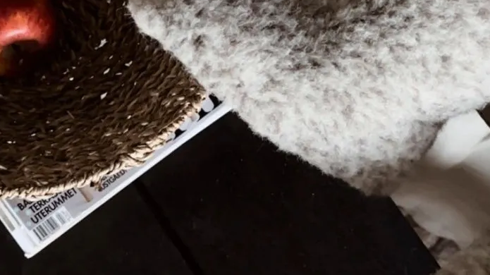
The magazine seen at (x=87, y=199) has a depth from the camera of 37 inches.
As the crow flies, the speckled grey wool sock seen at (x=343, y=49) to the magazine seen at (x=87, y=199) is 10 inches.
